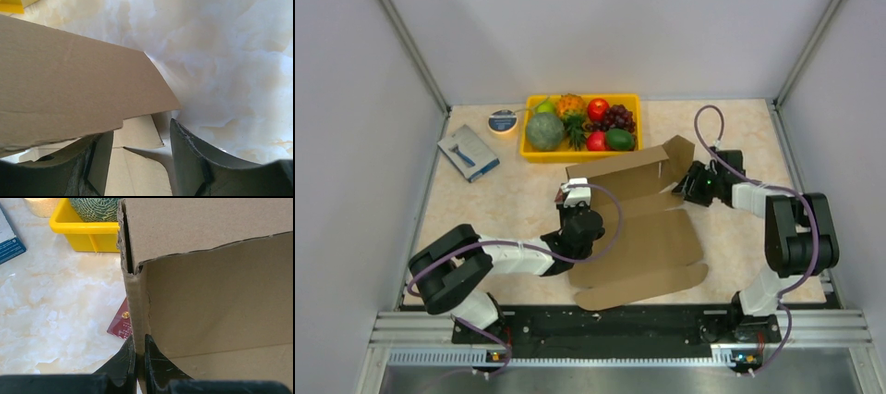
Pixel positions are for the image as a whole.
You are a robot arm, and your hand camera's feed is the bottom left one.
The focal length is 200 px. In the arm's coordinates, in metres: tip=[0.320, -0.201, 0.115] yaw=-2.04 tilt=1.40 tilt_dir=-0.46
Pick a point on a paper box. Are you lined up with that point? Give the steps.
Paper box: at (219, 293)
Going straight down, the gripper lands at: (140, 340)
Offset right in the picture: about 0.068 m
Offset up in the picture: about 0.046 m
Picture right, in the arm's axes = (cos(yaw), sin(yaw)) = (cos(-2.04), sin(-2.04)) = (-0.452, -0.892)
Picture up, in the arm's axes = (-sin(yaw), cos(yaw)) = (0.892, -0.452)
Move = offset right * picture right + offset up * picture up = 0.068 * (-0.452, -0.892) + 0.046 * (0.892, -0.452) = (0.010, -0.081) m
Target = tip + move = (0.320, -0.201) + (0.010, -0.081) = (0.330, -0.282) m
Length of the move = sqrt(0.010^2 + (-0.081)^2) = 0.082 m
Lined up (within 0.02 m)? 0.082 >= 0.02, so no
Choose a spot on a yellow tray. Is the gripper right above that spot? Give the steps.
Yellow tray: at (83, 234)
Going straight down, the gripper lands at: (140, 340)
Offset right in the picture: about -0.090 m
Offset up in the picture: about 0.193 m
Picture right, in the arm's axes = (cos(yaw), sin(yaw)) = (cos(-2.04), sin(-2.04)) = (-0.452, -0.892)
Picture up, in the arm's axes = (-sin(yaw), cos(yaw)) = (0.892, -0.452)
Move = offset right * picture right + offset up * picture up = -0.090 * (-0.452, -0.892) + 0.193 * (0.892, -0.452) = (0.213, -0.007) m
Target = tip + move = (0.320, -0.201) + (0.213, -0.007) = (0.533, -0.208) m
Length of the move = sqrt(0.213^2 + (-0.007)^2) = 0.213 m
Lined up (within 0.02 m)? 0.213 >= 0.02, so no
